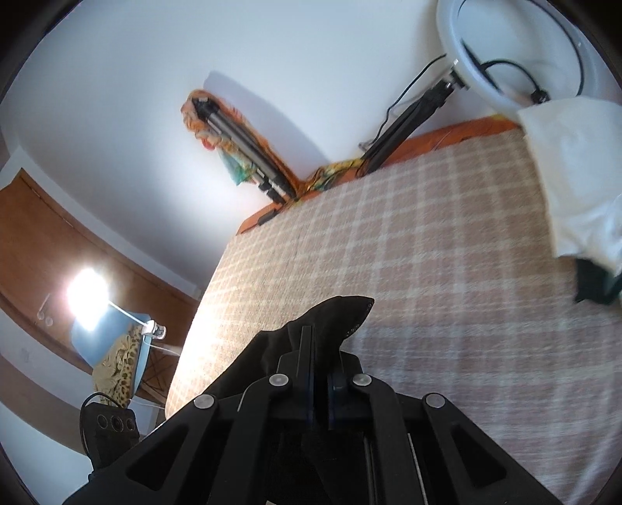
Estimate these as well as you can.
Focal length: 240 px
Can the camera see the bed cover right now? Answer yes or no.
Yes.
From this vantage point, how far off is point (319, 358)? Answer in a sentence.
The distance between the lens and point (319, 358) is 0.095 m.
Is point (219, 116) in excess of 0.2 m from the lens? Answer yes or no.
Yes.
Which is nearer to us in this shot, point (188, 293) or the tripod located at (241, 144)? Answer in a sentence.
The nearer to the camera, of point (188, 293) and the tripod located at (241, 144), is the tripod located at (241, 144).
